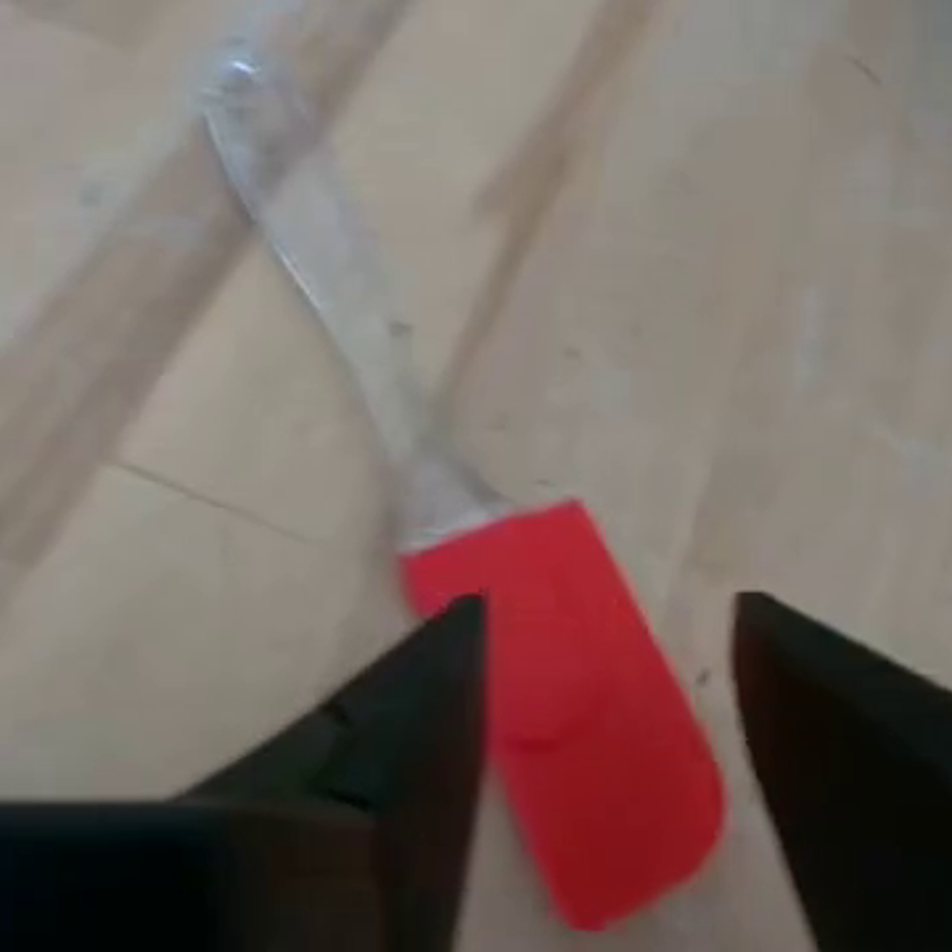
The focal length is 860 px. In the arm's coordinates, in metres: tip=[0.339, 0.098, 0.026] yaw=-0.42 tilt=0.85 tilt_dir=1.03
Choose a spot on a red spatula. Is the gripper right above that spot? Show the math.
Red spatula: at (601, 749)
Where the gripper would land: (576, 673)
Offset right in the picture ≈ 0.004 m
Offset up in the picture ≈ -0.010 m
Picture right, in the arm's axes = (cos(yaw), sin(yaw)) = (cos(-0.42), sin(-0.42)) = (0.913, -0.408)
Picture up, in the arm's axes = (-sin(yaw), cos(yaw)) = (0.408, 0.913)
Move = offset right × picture right + offset up × picture up = 0.004 × (0.913, -0.408) + (-0.010) × (0.408, 0.913) = (0.000, -0.011) m
Goal = tip + move = (0.339, 0.098) + (0.000, -0.011) = (0.339, 0.087) m
Distance to move = √(0.000² + (-0.011)²) = 0.011 m
Lined up (within 0.02 m)? 0.011 < 0.02, so yes
